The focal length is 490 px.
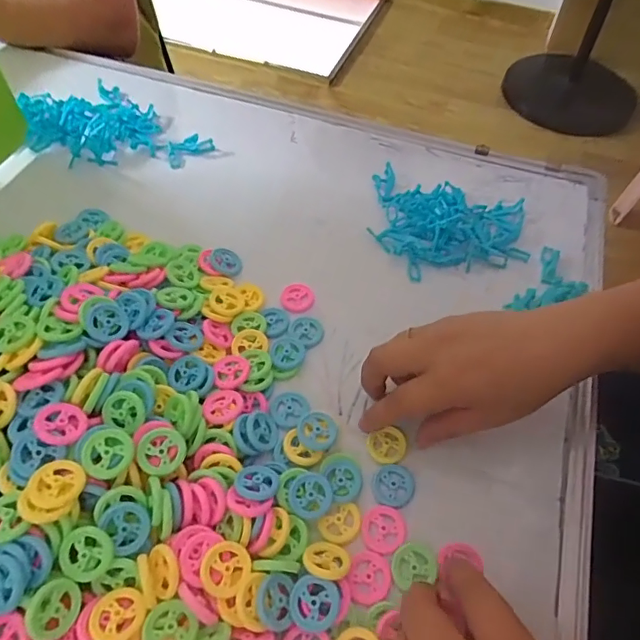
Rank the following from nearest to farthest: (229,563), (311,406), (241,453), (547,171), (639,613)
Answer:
(229,563) < (241,453) < (311,406) < (639,613) < (547,171)

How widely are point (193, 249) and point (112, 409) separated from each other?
0.627 ft

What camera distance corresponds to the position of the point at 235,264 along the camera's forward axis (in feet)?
1.537

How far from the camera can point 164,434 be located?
0.332 m

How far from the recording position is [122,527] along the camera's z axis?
11.98 inches

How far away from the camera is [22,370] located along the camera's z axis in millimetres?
348

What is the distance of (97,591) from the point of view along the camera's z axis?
0.303 m

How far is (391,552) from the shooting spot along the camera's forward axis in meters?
0.324

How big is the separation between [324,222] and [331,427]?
0.237 meters

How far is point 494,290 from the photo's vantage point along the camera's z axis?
0.456 m

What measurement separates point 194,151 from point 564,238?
0.417 m

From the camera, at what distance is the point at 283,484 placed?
1.109 feet

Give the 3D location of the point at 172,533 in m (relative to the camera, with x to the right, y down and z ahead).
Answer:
(-0.091, 0.133, 0.315)

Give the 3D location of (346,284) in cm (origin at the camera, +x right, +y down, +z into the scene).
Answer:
(2.6, -3.4, 47.3)

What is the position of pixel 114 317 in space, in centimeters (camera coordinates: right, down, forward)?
(-15.2, -0.2, 37.4)

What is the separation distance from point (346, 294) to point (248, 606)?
266 mm

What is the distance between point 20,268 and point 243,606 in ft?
1.040

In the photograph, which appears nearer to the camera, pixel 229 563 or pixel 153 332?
pixel 229 563

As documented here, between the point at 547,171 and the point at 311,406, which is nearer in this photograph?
the point at 311,406

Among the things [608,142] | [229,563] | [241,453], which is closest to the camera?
[229,563]

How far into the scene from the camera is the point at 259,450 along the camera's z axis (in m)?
0.355

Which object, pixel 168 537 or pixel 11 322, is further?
pixel 11 322

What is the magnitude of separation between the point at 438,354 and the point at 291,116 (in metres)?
0.418
